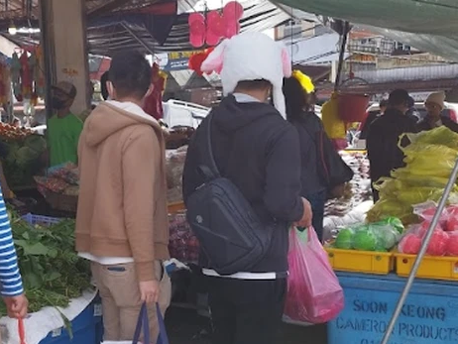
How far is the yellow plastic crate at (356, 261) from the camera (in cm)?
357.4
